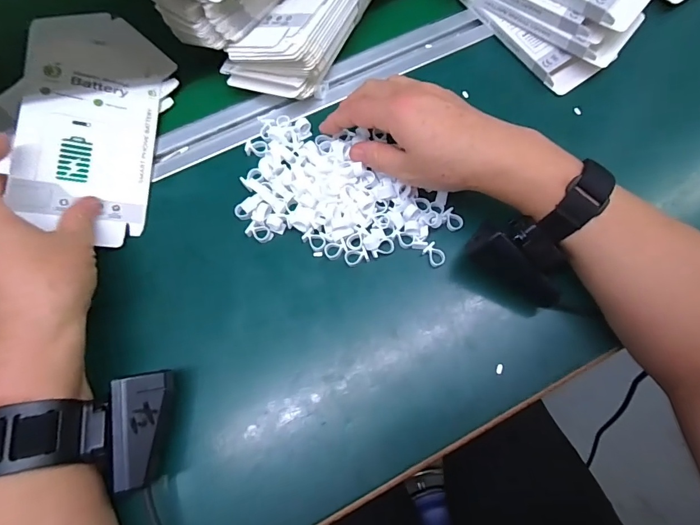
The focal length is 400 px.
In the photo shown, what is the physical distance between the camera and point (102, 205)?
0.343 m

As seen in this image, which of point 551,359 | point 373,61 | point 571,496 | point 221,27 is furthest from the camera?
point 571,496

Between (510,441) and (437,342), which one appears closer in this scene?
(437,342)

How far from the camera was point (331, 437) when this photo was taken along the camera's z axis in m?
0.287

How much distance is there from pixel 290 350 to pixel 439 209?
0.162m

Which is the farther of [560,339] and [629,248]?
[560,339]

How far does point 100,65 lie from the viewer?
36.4 centimetres

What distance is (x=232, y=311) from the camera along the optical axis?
313 mm

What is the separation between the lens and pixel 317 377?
0.976 feet

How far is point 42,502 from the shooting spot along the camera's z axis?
235 millimetres

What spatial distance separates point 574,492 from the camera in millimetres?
493

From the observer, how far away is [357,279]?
31.7 cm

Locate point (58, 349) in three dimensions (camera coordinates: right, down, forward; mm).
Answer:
(-170, 52, 259)

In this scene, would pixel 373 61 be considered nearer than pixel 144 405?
No

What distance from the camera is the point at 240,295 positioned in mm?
318

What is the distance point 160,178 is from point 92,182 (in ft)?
0.156

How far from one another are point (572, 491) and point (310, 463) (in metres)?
0.411

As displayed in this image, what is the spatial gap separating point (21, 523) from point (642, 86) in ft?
3.074

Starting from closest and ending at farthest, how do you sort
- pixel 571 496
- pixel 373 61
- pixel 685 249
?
pixel 685 249
pixel 373 61
pixel 571 496

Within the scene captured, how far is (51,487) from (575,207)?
0.345 metres

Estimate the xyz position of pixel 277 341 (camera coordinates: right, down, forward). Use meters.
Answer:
(-0.052, 0.059, 0.306)

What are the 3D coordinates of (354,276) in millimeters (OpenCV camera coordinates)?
(5, 11, 318)

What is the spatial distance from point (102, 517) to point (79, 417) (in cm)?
6.0
